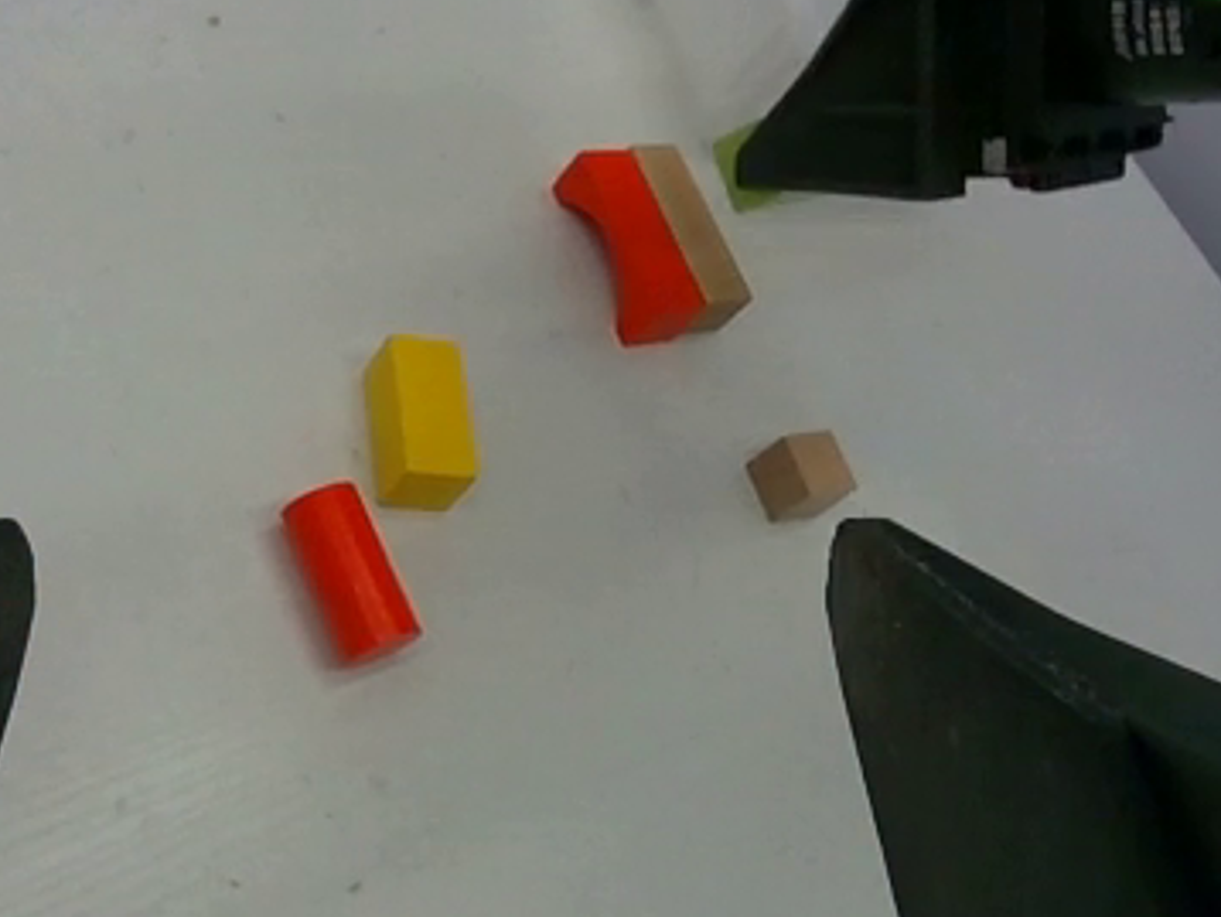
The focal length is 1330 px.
How wide should I open the fingers to get around the yellow block in centimeters? No need to be exact. Don't use digits. three centimetres
How about the red cylinder @ [335, 536], does it exceed 4 centimetres across? (yes/no) no
Sanity check: how long is the yellow block really in centimeters? No need to be exact. Don't use digits. six centimetres
What is the Euclidean distance between the yellow block @ [417, 380] and the red cylinder @ [335, 536] in centimeters? No need to be exact. Don't use digits. seven centimetres
